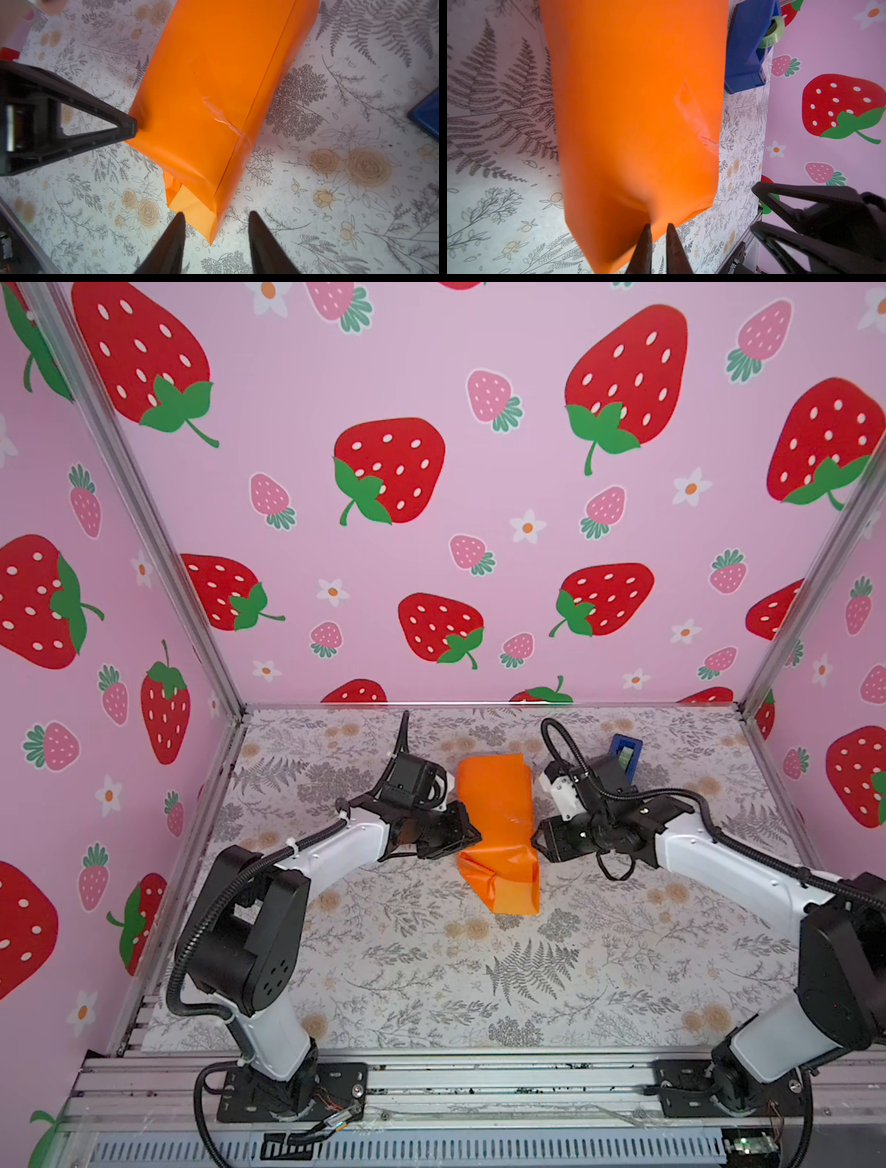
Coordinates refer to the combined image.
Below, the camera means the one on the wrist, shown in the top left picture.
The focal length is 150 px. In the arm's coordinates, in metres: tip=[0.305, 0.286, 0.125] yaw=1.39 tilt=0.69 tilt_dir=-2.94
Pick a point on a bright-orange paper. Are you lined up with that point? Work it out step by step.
Bright-orange paper: at (213, 94)
Going straight down, the gripper lands at: (240, 188)
Error right in the picture ≈ -0.010 m
Error up in the picture ≈ 0.089 m
Picture right, in the arm's axes = (cos(yaw), sin(yaw)) = (cos(1.39), sin(1.39)) = (0.180, 0.984)
Picture up, in the arm's axes = (-sin(yaw), cos(yaw)) = (-0.984, 0.180)
Move = error right × picture right + error up × picture up = -0.010 × (0.180, 0.984) + 0.089 × (-0.984, 0.180) = (-0.089, 0.006) m
Target = tip + move = (0.305, 0.286) + (-0.089, 0.006) = (0.216, 0.292) m
Distance to move = √((-0.089)² + 0.006²) = 0.089 m
Lined up (within 0.02 m)? 0.089 ≥ 0.02, so no
